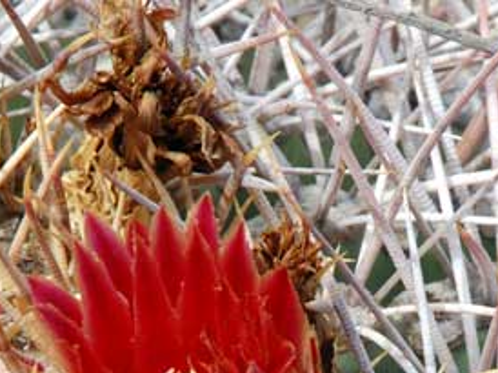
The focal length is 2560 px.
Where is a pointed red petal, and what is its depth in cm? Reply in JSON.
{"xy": [153, 321], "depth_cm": 30.2}
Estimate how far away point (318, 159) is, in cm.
37.9
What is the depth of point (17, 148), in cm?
38.2
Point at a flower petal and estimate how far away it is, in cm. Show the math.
Position in the image: (104, 310)
Endpoints: (79, 242), (124, 372)
Size in the image = √((124 - 79)² + (372 - 242)²) = 138 px
True size ≈ 1.6 cm
Depth = focal length × true size / size in the image = 2560 × 1.6 / 138 = 29.7 cm
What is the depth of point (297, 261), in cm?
31.3
